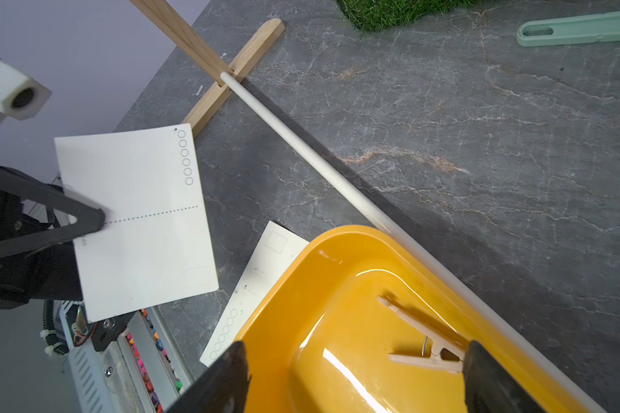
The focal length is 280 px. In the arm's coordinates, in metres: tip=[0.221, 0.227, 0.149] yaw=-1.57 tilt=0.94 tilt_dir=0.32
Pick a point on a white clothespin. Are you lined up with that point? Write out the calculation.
White clothespin: at (441, 343)
Where the gripper would land if it went straight down: (423, 345)
Gap right in the picture ≈ 0.013 m
Gap up in the picture ≈ 0.002 m
Picture right, in the arm's axes = (cos(yaw), sin(yaw)) = (cos(-1.57), sin(-1.57)) = (0.001, -1.000)
Picture up, in the arm's axes = (-sin(yaw), cos(yaw)) = (1.000, 0.001)
Move = gap right · picture right + gap up · picture up = 0.013 · (0.001, -1.000) + 0.002 · (1.000, 0.001) = (0.002, -0.013) m
New position = tip + move = (0.221, 0.227) + (0.002, -0.013) = (0.223, 0.214) m
Length of the move = √(0.002² + (-0.013)²) = 0.013 m
Lined up (within 0.02 m)? 0.013 < 0.02, so yes
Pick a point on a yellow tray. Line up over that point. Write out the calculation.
Yellow tray: at (337, 402)
Where the gripper would land if it went straight down: (423, 345)
Gap right in the picture ≈ -0.069 m
Gap up in the picture ≈ -0.039 m
Picture right, in the arm's axes = (cos(yaw), sin(yaw)) = (cos(-1.57), sin(-1.57)) = (0.001, -1.000)
Picture up, in the arm's axes = (-sin(yaw), cos(yaw)) = (1.000, 0.001)
Move = gap right · picture right + gap up · picture up = -0.069 · (0.001, -1.000) + (-0.039) · (1.000, 0.001) = (-0.039, 0.069) m
New position = tip + move = (0.221, 0.227) + (-0.039, 0.069) = (0.182, 0.296) m
Length of the move = √((-0.039)² + 0.069²) = 0.079 m
Lined up before the move (within 0.02 m)? 0.079 ≥ 0.02, so no
